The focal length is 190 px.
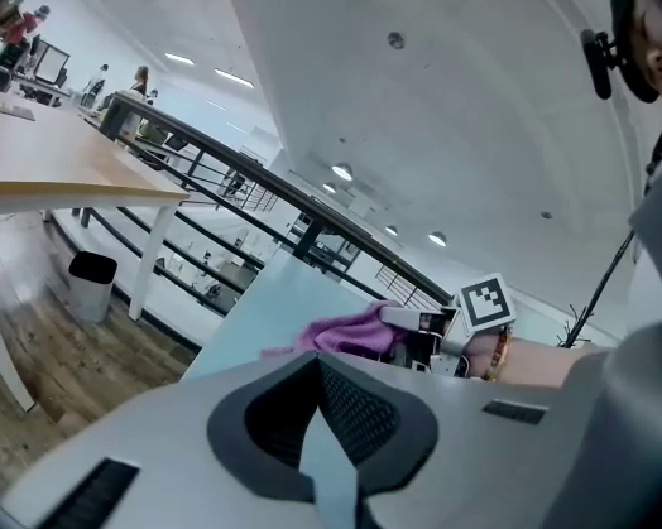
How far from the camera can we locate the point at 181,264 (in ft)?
10.963

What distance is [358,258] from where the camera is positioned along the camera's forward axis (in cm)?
822.9

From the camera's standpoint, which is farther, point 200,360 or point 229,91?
point 229,91

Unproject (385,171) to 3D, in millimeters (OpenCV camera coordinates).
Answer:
(1415, -2356, 4413)

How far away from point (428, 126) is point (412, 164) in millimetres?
1111

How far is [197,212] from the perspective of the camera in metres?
2.533

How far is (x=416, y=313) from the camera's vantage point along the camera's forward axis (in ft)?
0.882

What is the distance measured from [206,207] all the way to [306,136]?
304.3 centimetres

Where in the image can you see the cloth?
[346, 330]

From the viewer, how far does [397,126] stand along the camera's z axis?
116.62 inches

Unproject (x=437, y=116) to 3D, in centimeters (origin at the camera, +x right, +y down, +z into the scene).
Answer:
(174.7, -233.1, 233.0)

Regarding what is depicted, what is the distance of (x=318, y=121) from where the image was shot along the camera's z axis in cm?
360.7

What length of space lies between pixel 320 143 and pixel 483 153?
3.817 metres

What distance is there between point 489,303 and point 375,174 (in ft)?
17.583

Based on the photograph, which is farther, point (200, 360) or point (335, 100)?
point (335, 100)

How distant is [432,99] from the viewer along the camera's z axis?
2084 millimetres

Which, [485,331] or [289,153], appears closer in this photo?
[485,331]

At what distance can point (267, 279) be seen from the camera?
0.465 m
